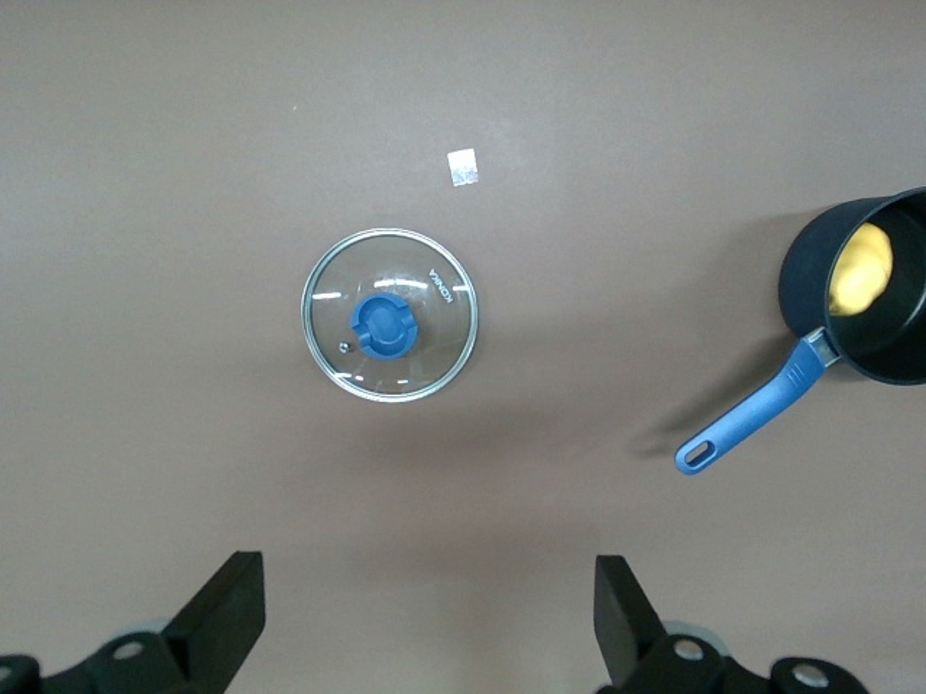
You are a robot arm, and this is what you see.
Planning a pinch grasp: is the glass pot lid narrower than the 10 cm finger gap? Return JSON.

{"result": false}

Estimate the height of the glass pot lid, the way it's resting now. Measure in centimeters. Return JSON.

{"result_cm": 5.7}

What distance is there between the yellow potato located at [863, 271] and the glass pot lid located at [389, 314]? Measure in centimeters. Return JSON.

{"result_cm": 45.4}

